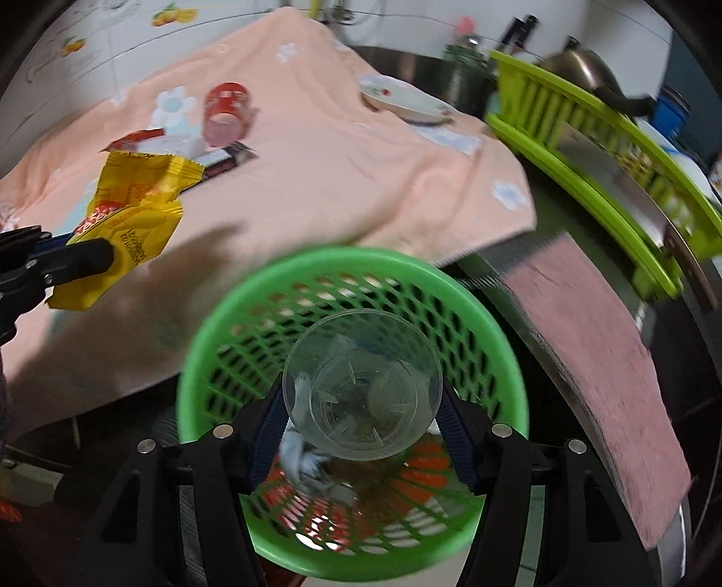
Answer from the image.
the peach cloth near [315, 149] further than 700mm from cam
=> no
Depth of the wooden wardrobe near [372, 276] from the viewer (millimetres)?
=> no wooden wardrobe in view
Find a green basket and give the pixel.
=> [510, 361]
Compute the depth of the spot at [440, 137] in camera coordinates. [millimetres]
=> roughly 359mm
